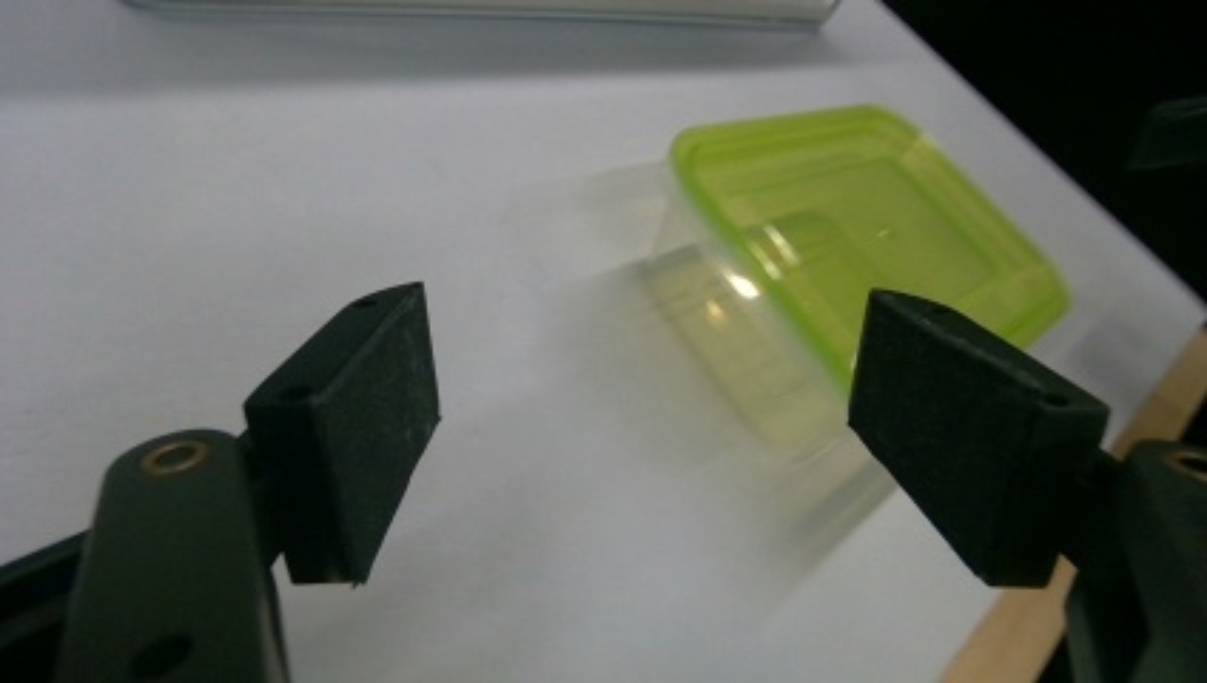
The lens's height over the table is 148 mm.
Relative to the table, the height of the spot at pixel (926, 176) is 48 mm.
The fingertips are 71 mm off the table.
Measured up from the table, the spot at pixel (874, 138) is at 47 mm.
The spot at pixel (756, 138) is 49 mm above the table.
